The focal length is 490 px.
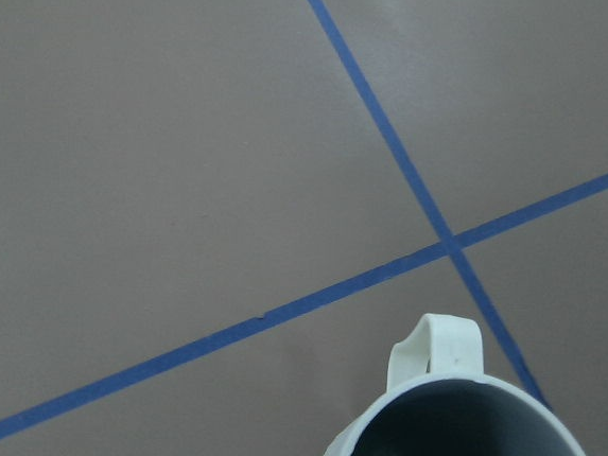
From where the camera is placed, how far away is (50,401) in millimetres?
280

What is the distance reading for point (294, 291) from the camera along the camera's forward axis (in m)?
0.311

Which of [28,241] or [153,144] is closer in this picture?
[28,241]

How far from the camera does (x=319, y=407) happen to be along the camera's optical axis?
11.25 inches

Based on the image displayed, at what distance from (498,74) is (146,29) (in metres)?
0.271

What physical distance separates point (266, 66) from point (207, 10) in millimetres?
71

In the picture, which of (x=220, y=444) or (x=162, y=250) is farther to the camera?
(x=162, y=250)

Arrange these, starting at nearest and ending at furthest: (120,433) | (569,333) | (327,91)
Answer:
(120,433) → (569,333) → (327,91)

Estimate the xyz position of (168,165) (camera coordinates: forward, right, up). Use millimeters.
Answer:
(340, -93, 43)

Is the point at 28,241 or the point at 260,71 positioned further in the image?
the point at 260,71

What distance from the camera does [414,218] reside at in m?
0.333

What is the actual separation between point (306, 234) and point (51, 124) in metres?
0.197

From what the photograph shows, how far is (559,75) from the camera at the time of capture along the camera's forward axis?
38.3 cm

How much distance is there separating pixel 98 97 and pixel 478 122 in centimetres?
27.7

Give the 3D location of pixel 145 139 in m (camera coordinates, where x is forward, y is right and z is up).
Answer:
(0.346, -0.111, 0.062)

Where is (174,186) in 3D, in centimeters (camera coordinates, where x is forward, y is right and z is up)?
(33.4, -8.8, 2.8)

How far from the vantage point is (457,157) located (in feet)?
1.157

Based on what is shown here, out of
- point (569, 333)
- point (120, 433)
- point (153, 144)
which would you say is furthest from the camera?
point (153, 144)

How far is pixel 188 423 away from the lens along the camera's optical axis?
0.279 meters

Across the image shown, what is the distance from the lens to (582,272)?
0.325 m

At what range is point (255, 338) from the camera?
29.9 cm

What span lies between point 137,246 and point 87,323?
0.056 metres

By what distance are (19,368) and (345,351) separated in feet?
0.633
